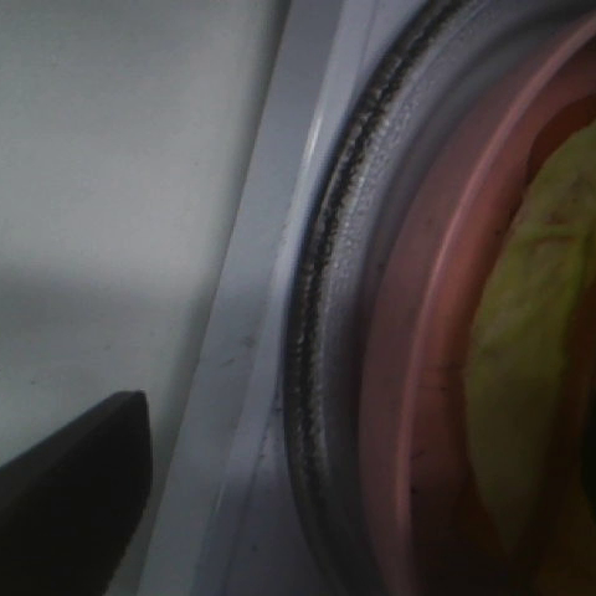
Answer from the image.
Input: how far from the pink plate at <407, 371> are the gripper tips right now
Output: 1.5 cm
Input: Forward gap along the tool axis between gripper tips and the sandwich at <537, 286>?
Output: 4.8 cm
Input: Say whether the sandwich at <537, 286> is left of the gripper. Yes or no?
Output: No
